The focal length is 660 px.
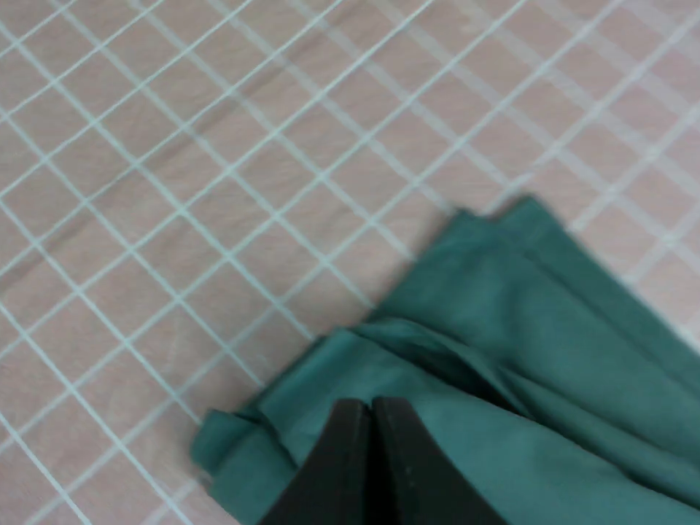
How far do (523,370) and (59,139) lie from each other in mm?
368

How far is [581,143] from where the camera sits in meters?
0.454

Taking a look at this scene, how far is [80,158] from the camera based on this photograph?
1.597ft

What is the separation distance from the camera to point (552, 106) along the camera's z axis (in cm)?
46.3

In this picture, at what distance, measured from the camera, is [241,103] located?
0.505 meters

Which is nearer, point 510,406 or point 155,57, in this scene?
point 510,406

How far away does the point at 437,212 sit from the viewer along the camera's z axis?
462mm

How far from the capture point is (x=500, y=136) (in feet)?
1.517

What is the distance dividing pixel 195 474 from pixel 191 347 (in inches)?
3.14

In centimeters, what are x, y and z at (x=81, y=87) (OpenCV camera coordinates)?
(-20.6, -13.4, 51.2)

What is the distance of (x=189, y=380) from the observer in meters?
0.421

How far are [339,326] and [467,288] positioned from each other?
0.286ft

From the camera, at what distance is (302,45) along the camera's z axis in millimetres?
522

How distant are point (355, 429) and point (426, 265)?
1.126ft

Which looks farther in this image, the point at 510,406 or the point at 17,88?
the point at 17,88

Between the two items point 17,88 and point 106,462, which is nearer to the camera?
point 106,462

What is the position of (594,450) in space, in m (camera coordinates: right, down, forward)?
(0.136, 0.105, 0.369)

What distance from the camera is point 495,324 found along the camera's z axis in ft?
1.369

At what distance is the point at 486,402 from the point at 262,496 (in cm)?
13.8

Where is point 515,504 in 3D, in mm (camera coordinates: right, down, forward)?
(88, 129, 350)

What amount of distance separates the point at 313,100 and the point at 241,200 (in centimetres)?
9.8
